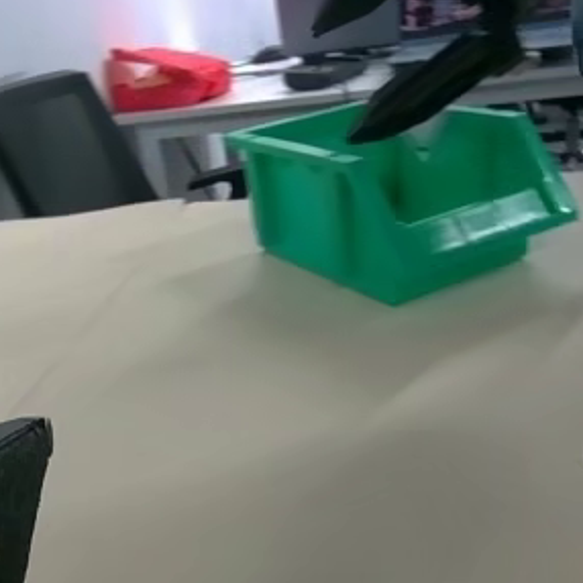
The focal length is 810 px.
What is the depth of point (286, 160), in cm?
49.4
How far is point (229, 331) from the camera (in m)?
0.447
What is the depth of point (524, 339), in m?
0.387
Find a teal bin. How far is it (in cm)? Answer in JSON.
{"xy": [431, 239], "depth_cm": 43.6}
